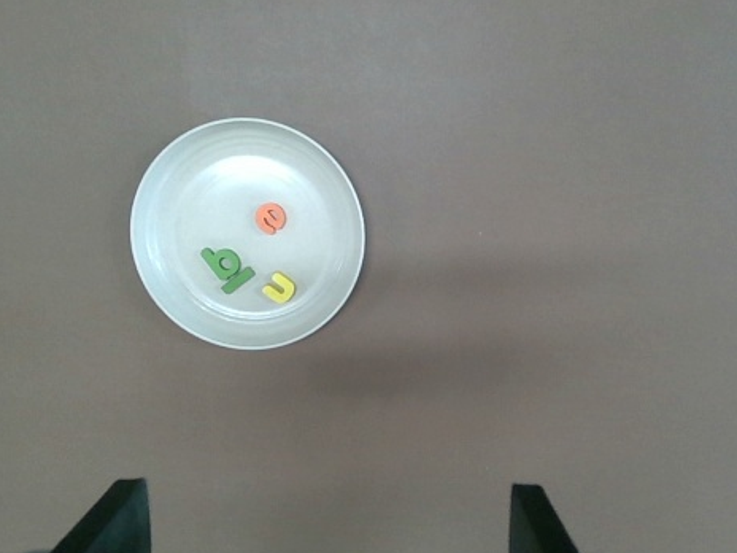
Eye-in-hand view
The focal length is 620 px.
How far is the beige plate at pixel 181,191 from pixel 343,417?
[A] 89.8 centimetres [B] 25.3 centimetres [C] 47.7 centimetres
B

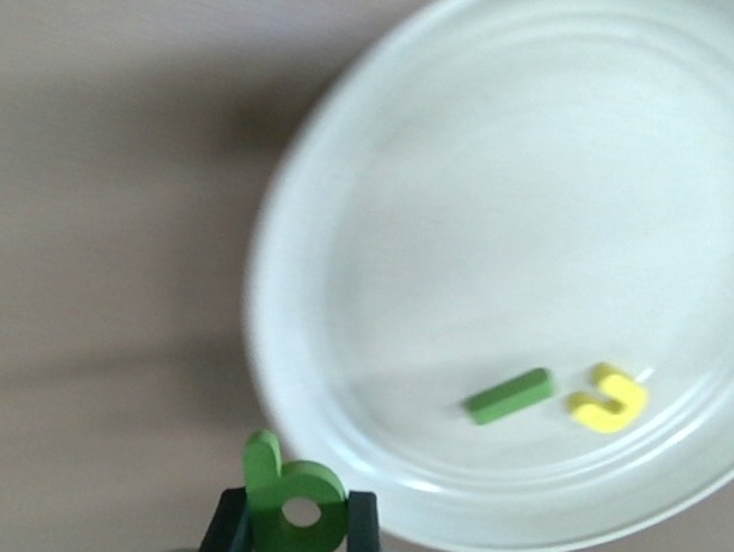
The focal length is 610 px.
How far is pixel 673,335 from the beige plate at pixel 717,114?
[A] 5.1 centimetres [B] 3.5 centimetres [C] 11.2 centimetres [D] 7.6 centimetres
D

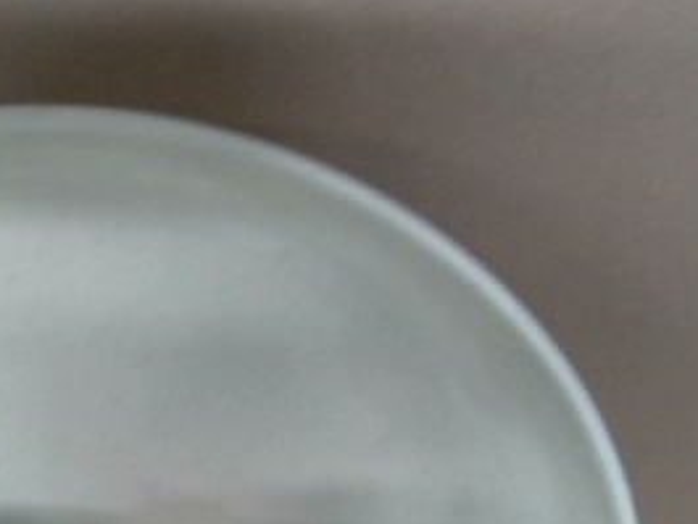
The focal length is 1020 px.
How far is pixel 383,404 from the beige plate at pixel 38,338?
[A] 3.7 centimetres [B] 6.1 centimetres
B

